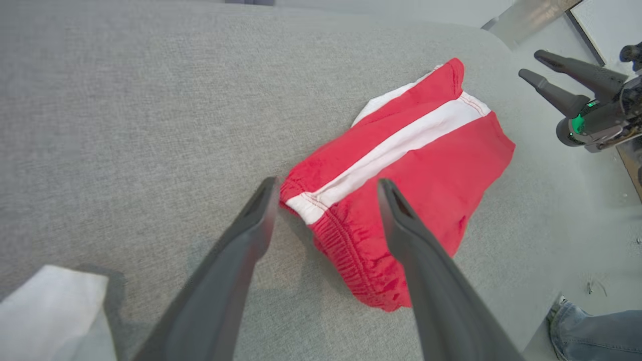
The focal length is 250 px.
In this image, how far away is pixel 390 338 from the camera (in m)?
0.19

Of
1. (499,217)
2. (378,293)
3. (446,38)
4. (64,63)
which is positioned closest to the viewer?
(378,293)

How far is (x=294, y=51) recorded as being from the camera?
10.05 inches

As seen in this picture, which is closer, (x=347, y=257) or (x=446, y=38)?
(x=347, y=257)

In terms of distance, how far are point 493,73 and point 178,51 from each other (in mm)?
509

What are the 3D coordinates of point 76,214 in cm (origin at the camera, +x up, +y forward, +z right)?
(-2.5, 13.8, -14.3)

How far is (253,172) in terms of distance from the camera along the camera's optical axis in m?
0.19

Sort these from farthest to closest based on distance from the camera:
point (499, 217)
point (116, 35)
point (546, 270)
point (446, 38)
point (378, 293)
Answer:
point (446, 38) > point (546, 270) > point (499, 217) > point (116, 35) > point (378, 293)

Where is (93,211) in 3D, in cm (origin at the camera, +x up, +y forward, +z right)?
(-2.4, 14.2, -13.6)

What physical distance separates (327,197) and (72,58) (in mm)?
210

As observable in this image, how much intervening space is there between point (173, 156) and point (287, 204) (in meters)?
0.09

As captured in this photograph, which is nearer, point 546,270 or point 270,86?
point 270,86

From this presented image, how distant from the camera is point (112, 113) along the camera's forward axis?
16.5 centimetres

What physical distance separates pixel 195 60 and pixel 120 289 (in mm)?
176

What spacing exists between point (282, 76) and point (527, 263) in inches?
14.85

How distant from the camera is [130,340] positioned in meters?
0.13

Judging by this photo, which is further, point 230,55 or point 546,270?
point 546,270

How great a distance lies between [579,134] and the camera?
0.27 metres

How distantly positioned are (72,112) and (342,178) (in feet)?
0.62

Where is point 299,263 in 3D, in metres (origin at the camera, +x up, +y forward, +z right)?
(-0.067, 0.180, -0.016)

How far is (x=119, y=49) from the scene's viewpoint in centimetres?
18.5

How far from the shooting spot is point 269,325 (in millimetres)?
160

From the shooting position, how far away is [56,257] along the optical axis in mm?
128
